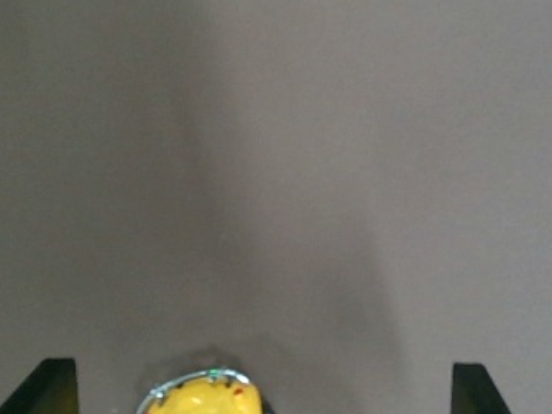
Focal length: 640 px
So how far away from us is point (340, 212) in this picture in millimetres? Roughly is fine. Just the number.
Answer:
225
Could you estimate how far point (464, 105) is from the camera in millimetres? Roughly is fine. Just the number.
Answer:
215
Depth of point (317, 385) from the viewer in millimetres? Roughly is fine. Just the number.
Answer:
225
What's the range from the camera to point (409, 166) in millimetres? Roughly is fine. Just the number.
Answer:
219
